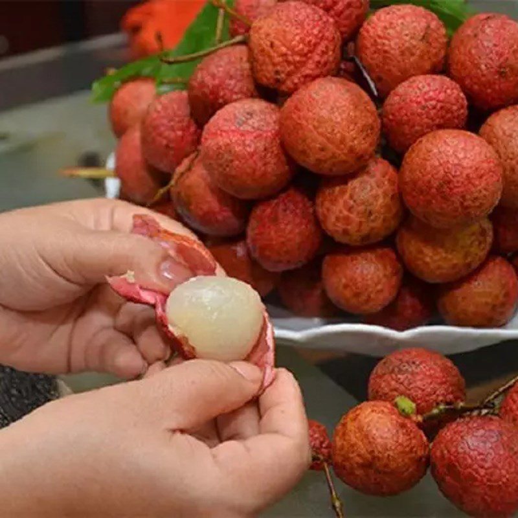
[request] What's the distance between the white lychee flesh located at <216, 316> and the lychee fruit located at <450, 179>? Roughly is fine.
[reply] Roughly 9 cm.
[request] Looking at the picture, what's the actual width of the white lychee flesh? Roughly is fine.
[reply] Best guess: 3 cm.
[request] The lychee fruit located at <450, 179> width? Roughly is fine.
[reply] roughly 3 cm
